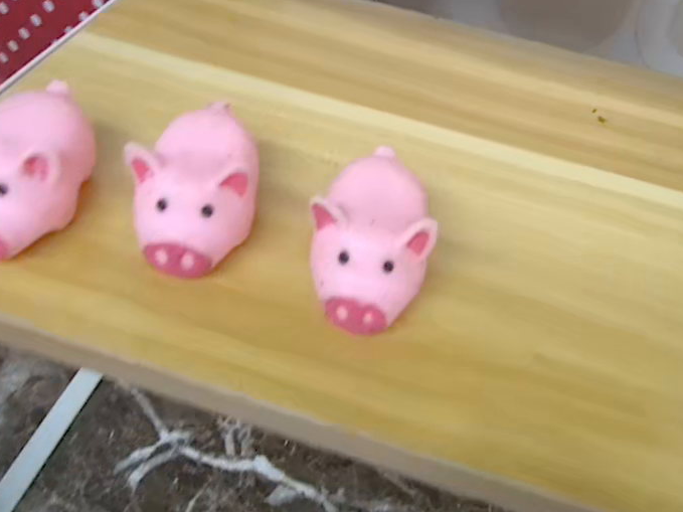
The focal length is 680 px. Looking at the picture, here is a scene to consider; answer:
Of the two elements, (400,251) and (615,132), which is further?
(615,132)

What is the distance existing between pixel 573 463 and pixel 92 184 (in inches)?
6.04

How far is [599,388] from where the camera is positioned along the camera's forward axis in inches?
6.80

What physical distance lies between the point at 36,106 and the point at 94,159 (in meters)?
0.022

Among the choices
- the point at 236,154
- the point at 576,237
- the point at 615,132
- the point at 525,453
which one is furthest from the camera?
the point at 615,132

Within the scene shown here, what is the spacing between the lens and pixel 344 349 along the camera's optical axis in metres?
0.176

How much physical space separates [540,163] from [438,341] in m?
0.086

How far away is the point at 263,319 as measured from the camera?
0.592ft

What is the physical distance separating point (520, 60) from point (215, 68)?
127 mm

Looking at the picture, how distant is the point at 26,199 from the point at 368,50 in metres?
0.147

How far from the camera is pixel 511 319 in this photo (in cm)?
18.6

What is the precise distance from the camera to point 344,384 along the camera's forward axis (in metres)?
0.170

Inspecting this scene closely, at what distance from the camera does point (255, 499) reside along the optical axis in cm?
32.0

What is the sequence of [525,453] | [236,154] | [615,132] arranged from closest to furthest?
[525,453], [236,154], [615,132]

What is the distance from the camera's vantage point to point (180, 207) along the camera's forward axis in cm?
17.5

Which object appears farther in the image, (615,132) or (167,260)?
(615,132)

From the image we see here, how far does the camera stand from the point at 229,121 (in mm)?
193

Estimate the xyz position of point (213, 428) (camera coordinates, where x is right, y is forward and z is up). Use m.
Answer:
(-0.061, 0.343, -0.076)

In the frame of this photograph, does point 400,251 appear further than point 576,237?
No

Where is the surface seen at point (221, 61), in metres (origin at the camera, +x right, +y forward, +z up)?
(-0.045, 0.258, 0.070)

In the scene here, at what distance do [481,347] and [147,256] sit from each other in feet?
0.298

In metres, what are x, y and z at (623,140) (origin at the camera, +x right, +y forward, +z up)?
(0.107, 0.245, 0.041)

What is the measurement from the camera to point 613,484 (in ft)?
0.515
